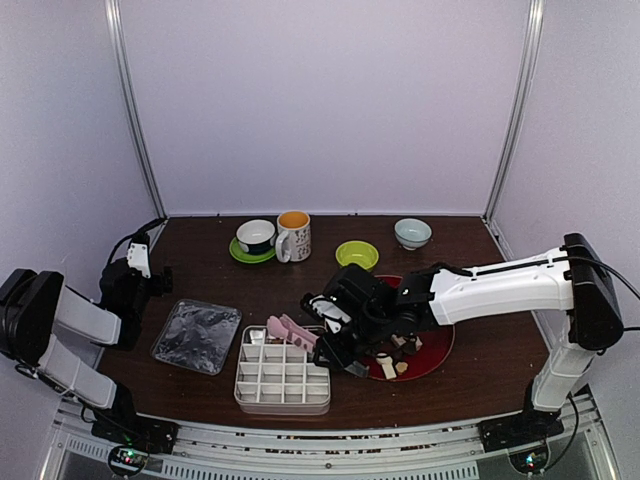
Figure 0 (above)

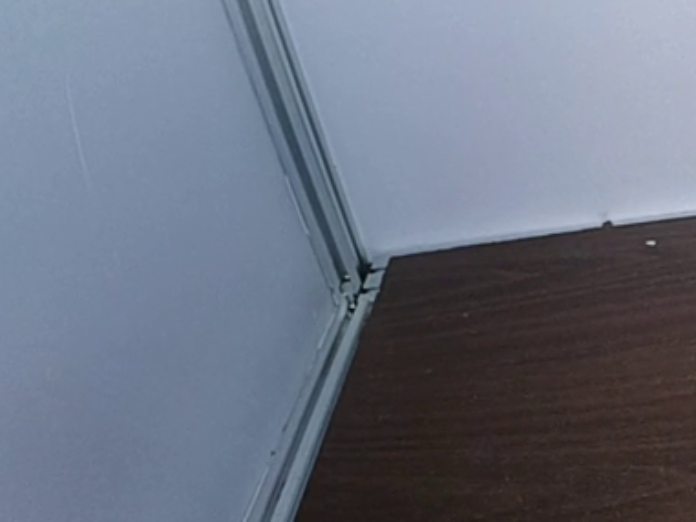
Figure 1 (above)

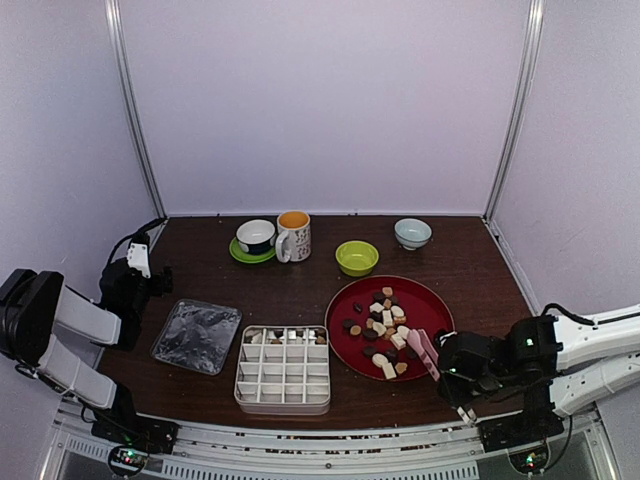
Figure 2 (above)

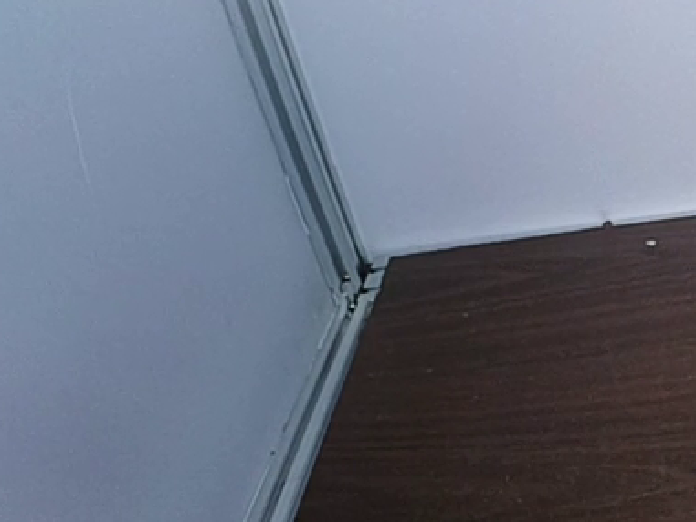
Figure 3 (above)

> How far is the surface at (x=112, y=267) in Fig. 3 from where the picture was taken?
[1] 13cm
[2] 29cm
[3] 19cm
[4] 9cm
[2] 29cm
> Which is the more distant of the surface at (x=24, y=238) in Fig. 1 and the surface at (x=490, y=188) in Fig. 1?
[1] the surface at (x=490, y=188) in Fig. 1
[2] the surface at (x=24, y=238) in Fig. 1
[1] the surface at (x=490, y=188) in Fig. 1
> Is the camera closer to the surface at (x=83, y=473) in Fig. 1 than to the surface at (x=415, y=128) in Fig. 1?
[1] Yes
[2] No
[1] Yes
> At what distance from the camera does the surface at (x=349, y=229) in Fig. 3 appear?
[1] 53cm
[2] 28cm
[1] 53cm
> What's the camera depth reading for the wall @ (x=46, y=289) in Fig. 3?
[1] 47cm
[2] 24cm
[2] 24cm
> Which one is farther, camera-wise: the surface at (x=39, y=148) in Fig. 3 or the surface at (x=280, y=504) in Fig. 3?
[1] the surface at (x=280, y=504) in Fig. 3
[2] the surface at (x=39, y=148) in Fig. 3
[1] the surface at (x=280, y=504) in Fig. 3
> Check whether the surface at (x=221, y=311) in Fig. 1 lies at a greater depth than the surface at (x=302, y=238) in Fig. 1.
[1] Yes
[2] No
[2] No
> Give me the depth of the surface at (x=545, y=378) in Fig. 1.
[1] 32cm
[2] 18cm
[1] 32cm
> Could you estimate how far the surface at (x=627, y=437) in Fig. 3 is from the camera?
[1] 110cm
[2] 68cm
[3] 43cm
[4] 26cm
[4] 26cm
